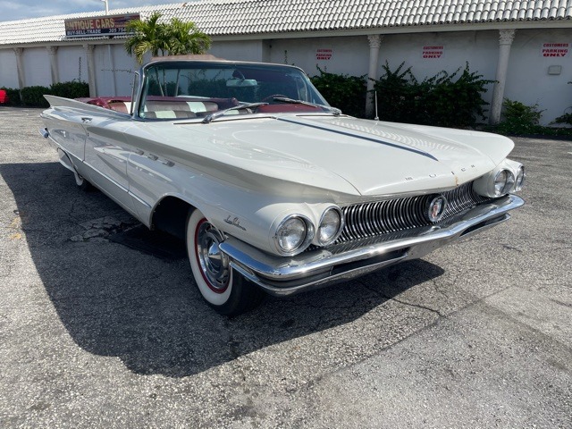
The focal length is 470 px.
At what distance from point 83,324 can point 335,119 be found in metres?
2.50

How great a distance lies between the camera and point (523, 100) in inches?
546

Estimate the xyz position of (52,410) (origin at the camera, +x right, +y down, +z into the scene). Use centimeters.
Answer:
(-101, 85, 203)

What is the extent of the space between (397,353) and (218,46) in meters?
18.4

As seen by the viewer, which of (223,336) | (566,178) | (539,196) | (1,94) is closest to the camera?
(223,336)

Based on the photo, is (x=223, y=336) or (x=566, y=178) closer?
(x=223, y=336)

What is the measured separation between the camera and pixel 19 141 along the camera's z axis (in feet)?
31.3

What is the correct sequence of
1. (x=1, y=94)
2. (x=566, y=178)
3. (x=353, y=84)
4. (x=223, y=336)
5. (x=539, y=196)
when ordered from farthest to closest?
(x=1, y=94) > (x=353, y=84) > (x=566, y=178) > (x=539, y=196) > (x=223, y=336)

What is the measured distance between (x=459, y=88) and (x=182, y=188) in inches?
494

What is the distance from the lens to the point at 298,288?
2.24 metres

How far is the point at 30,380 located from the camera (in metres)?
2.22

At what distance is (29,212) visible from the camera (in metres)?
4.80

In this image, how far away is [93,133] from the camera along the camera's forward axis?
4.06 meters

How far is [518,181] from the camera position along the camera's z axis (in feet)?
11.1

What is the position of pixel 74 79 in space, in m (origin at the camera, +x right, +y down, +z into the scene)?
(-10.76, -6.90, 23.86)

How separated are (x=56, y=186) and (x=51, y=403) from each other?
436 cm

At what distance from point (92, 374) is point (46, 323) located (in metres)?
0.64

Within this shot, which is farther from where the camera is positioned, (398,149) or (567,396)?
(398,149)

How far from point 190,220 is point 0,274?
61.4 inches

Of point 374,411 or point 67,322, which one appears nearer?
point 374,411

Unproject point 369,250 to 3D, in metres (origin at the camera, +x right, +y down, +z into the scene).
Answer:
(0.43, 0.18, 2.39)

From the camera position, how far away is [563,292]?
10.5 ft

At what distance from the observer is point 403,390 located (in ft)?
7.23
